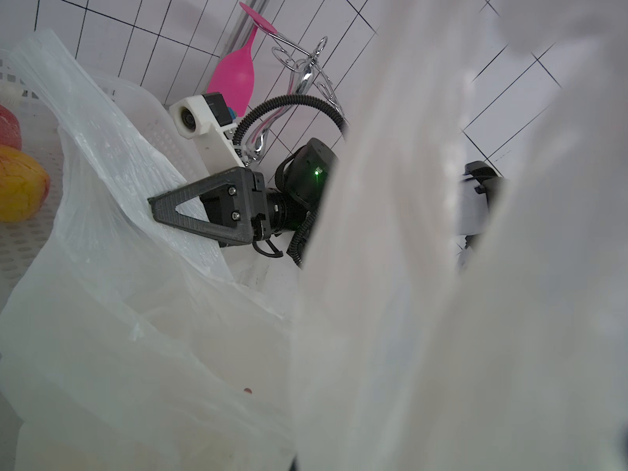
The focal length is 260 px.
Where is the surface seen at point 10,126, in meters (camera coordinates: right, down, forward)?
(-0.334, -0.112, 0.306)

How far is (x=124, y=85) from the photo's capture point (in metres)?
0.41

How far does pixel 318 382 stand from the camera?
0.255 ft

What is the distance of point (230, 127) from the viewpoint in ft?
0.89

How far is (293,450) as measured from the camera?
0.824ft

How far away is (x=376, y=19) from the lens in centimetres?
57.5

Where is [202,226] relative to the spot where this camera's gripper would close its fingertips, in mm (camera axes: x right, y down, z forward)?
(-89, -57, 111)

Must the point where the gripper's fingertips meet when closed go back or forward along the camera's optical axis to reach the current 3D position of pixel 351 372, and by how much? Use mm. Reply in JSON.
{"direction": "back", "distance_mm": 19}

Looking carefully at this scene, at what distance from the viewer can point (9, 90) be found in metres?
0.33

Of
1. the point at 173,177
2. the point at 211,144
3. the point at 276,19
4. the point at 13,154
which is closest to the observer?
the point at 173,177

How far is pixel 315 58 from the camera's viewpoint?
538 millimetres

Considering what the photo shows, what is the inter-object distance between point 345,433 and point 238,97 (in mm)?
593

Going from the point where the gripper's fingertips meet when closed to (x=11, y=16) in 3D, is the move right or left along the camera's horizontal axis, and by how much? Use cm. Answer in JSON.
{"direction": "left", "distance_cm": 40.7}

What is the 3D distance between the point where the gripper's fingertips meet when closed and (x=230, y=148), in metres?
0.23

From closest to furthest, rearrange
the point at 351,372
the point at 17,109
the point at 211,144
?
the point at 351,372 < the point at 211,144 < the point at 17,109

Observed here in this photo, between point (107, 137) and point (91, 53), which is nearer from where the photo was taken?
point (107, 137)

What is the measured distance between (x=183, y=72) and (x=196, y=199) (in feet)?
1.93

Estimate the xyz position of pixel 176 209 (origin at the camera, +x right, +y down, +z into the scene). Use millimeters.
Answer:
(-103, -18, 203)

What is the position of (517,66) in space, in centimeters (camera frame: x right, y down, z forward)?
(40.4, -31.6, 51.2)

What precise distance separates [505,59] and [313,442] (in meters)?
0.70

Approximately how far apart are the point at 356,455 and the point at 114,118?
0.749 feet

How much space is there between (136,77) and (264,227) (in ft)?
1.75

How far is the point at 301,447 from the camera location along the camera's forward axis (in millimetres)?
64

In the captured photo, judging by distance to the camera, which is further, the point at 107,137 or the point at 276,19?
the point at 276,19

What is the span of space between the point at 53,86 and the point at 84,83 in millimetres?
16

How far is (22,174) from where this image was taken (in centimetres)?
28.0

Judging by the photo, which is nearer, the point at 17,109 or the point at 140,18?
the point at 17,109
